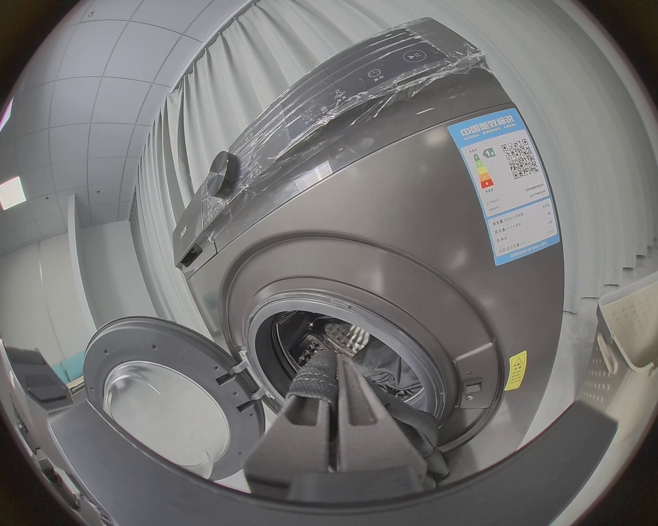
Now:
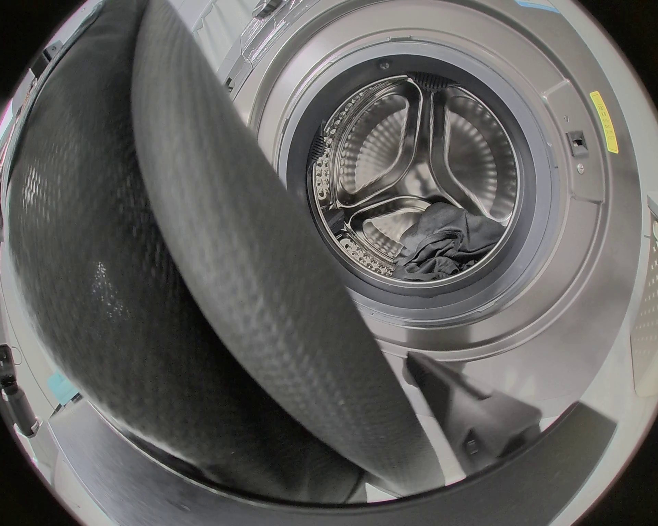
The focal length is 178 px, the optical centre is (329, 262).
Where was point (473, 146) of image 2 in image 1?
hidden
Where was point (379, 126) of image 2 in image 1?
hidden
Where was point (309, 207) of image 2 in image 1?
[275, 352]
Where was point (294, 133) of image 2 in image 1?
[258, 328]
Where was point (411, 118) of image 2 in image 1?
hidden
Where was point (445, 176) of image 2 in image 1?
hidden
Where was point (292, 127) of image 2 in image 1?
[257, 324]
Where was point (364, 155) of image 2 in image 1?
hidden
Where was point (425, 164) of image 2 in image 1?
hidden
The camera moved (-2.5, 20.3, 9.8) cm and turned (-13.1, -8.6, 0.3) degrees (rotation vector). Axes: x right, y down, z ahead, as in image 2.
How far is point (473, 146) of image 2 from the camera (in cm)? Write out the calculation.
Same point in image 1: hidden, so can't triangulate
Depth ≈ 28.9 cm
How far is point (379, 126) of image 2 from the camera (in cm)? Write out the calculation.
Same point in image 1: hidden, so can't triangulate
Depth ≈ 37.9 cm
